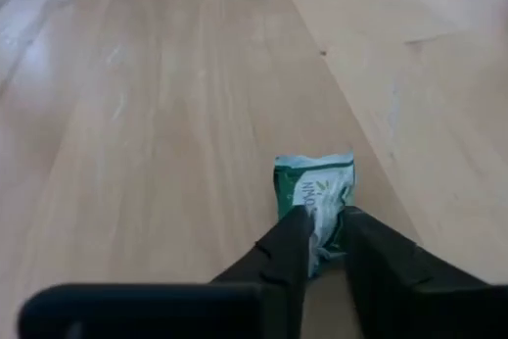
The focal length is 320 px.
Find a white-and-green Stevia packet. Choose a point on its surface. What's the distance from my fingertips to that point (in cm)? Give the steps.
Where the fingertips would meet: pixel (323, 218), depth: about 10.9 cm
White-and-green Stevia packet: pixel (313, 180), depth: about 10.4 cm
Ahead = object depth - fingertip depth = 10.4 - 10.9 = -0.5 cm
Right of the fingertips: about -0.4 cm
Down from the fingertips: about -1.3 cm
Straight-line distance = sqrt(ahead^2 + right^2 + down^2) = sqrt((-0.5)^2 + (-0.4)^2 + (-1.3)^2) = 1.4 cm
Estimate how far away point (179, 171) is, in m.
0.132
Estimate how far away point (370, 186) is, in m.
0.119
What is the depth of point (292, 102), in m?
0.153
